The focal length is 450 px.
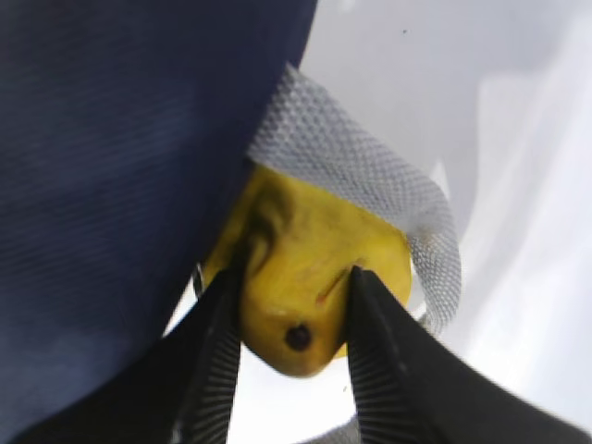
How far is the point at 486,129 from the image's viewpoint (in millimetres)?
185

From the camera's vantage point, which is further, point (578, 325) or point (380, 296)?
point (578, 325)

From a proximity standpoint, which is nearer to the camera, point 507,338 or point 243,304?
point 243,304

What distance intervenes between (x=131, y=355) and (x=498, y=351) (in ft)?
0.500

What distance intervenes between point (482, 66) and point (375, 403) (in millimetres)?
144

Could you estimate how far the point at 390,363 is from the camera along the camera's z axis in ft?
0.252

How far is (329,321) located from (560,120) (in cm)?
12.9

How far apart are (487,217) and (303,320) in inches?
4.54

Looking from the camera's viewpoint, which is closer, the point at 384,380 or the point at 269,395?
the point at 384,380

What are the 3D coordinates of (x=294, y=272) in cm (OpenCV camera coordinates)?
(-0.1, 1.6, 11.0)

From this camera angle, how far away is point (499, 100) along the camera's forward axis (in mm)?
181

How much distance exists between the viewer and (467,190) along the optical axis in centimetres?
19.0

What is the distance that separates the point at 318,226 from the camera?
11.8 cm

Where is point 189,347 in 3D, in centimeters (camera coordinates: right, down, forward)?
(-1.9, 2.5, 8.1)

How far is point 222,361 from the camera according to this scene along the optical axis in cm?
9.0

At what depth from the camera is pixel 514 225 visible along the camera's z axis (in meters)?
0.186

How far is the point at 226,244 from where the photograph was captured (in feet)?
0.406
